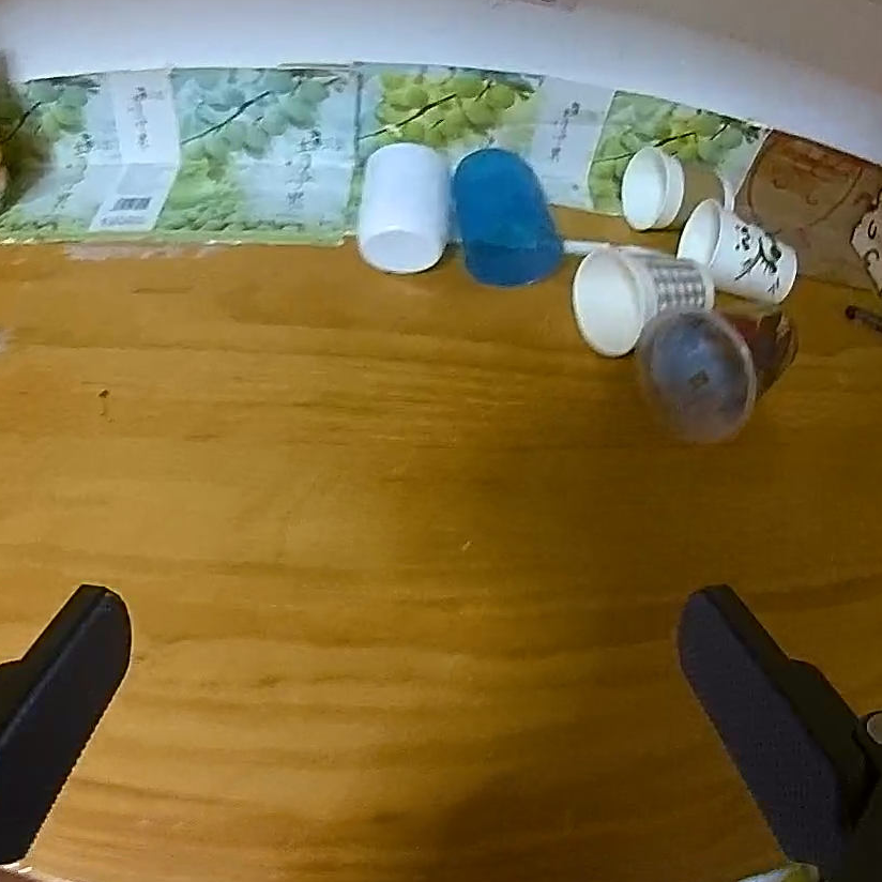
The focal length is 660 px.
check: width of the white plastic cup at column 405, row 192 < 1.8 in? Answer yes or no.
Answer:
No
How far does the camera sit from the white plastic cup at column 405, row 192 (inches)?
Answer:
17.6 in
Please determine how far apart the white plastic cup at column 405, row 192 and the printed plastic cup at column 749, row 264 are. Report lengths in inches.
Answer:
10.6 in
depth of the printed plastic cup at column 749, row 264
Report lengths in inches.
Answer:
17.7 in
